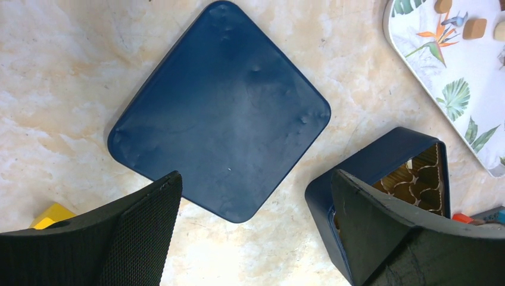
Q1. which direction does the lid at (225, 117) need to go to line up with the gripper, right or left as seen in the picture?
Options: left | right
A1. right

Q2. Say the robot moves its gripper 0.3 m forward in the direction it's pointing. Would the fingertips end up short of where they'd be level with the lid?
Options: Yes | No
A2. No

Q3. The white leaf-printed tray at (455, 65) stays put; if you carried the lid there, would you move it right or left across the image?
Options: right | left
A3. right

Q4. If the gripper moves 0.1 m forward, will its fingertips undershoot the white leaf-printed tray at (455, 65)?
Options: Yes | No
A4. Yes

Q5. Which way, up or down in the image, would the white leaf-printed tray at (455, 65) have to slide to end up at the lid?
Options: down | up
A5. down

